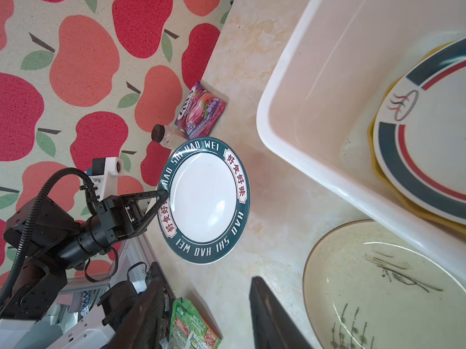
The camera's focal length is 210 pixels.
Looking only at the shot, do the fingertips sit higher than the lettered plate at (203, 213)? No
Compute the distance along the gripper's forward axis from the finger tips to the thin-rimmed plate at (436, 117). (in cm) 15.9
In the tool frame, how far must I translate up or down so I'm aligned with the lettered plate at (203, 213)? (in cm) down: 9.7
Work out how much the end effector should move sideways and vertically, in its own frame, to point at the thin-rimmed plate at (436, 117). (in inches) right: 9.6, then up: 1.6
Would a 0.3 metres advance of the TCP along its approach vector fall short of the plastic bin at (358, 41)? No
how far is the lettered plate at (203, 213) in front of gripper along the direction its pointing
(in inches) 7.4
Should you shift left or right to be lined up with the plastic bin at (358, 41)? right
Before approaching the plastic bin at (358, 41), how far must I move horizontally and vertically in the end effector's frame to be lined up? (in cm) right: 16.3, then up: 10.9
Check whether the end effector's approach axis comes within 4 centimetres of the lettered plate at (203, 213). No
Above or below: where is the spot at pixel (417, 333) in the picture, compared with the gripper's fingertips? Below
